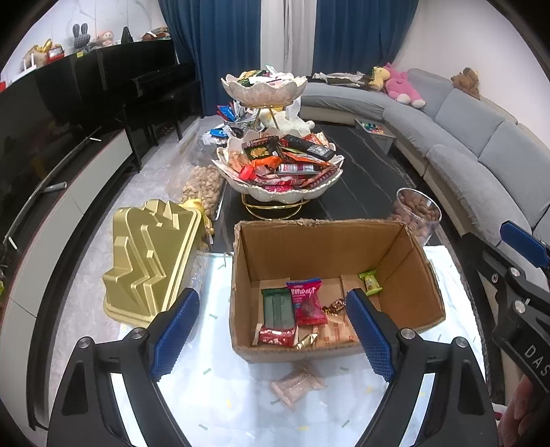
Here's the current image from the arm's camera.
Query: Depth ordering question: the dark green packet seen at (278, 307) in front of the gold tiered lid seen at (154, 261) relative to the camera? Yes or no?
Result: No
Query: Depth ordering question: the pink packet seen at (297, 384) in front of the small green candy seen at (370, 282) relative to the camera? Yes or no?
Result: Yes
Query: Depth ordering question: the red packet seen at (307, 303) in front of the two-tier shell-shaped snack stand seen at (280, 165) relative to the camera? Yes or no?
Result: Yes
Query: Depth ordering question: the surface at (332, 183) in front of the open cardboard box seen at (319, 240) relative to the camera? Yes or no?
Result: No
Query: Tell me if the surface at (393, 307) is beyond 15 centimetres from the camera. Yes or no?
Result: Yes
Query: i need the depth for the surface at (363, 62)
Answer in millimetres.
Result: Roughly 1664 millimetres
